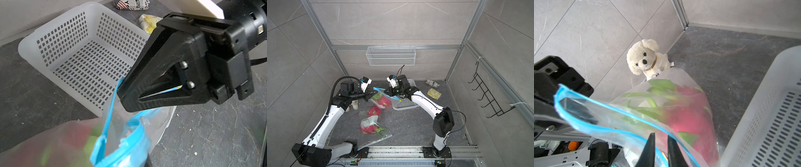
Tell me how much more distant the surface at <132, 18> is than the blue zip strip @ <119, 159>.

About 60.3 centimeters.

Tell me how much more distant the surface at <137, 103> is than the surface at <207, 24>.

About 2.6 centimeters.

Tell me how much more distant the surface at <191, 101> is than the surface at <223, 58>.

About 3.7 centimeters.

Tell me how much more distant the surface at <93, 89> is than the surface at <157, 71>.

About 31.6 centimeters.

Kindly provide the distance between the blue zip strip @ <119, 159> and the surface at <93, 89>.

About 40.1 centimeters.

